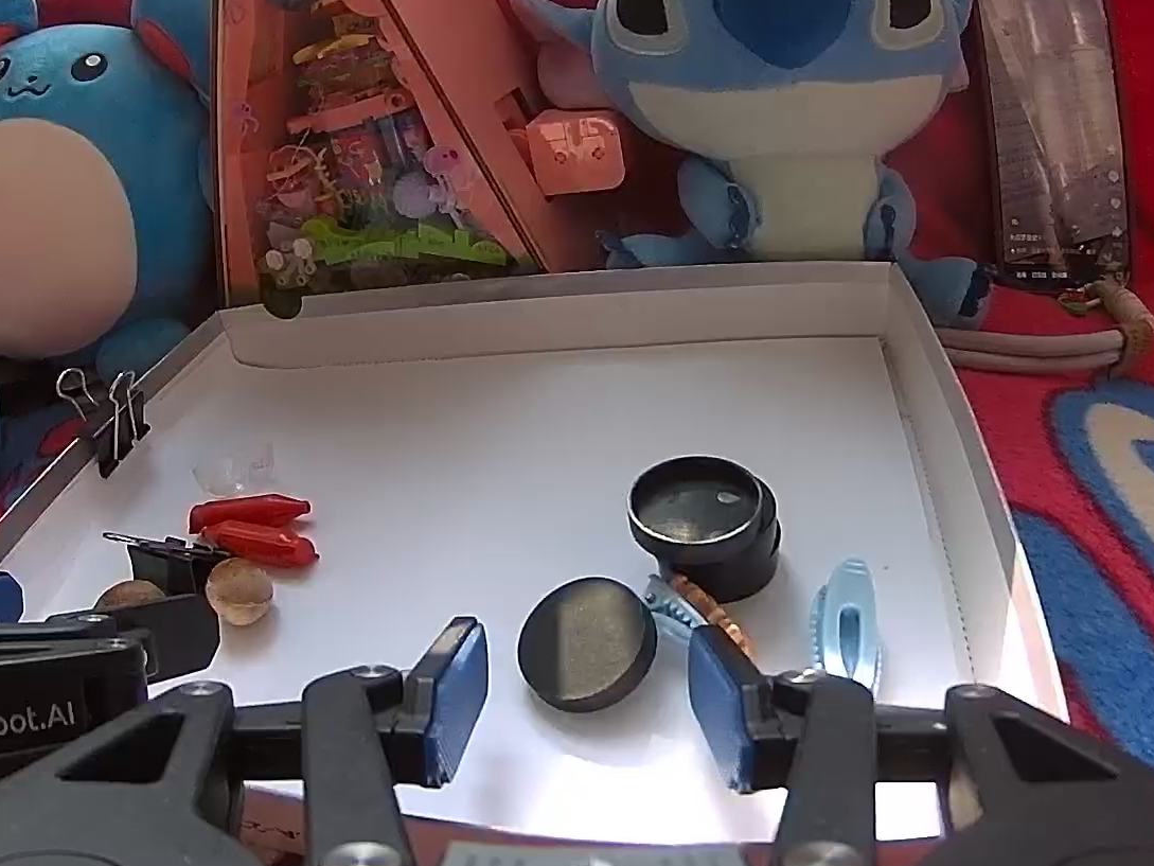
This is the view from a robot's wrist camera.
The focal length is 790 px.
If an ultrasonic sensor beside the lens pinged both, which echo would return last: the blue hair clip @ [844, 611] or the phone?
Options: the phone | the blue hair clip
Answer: the phone
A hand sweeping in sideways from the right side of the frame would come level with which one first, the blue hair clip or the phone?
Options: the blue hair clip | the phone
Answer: the phone
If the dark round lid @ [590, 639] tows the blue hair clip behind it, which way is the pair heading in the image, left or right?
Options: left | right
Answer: left
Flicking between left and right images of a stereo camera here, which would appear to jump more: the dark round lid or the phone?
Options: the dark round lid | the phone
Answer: the dark round lid
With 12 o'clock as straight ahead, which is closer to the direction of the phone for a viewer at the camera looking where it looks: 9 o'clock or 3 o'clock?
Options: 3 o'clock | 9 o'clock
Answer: 3 o'clock
